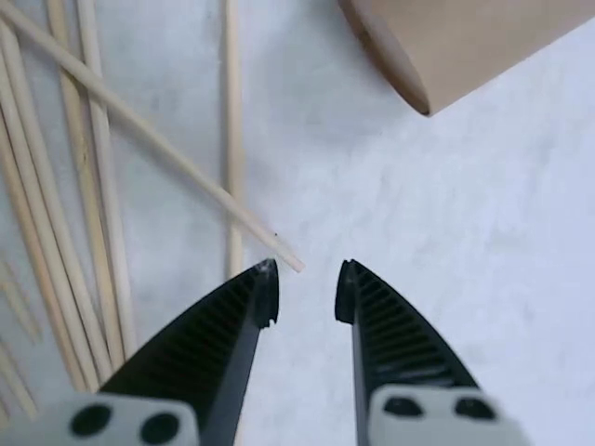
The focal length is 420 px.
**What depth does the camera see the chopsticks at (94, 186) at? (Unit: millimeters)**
~166 mm

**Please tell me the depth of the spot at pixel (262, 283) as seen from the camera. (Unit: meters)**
~0.123 m

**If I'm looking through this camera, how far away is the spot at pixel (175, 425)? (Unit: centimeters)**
~7.2 cm

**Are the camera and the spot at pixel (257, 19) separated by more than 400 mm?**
no

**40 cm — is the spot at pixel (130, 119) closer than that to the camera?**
yes

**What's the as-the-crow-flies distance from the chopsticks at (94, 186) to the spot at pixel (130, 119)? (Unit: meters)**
~0.030 m

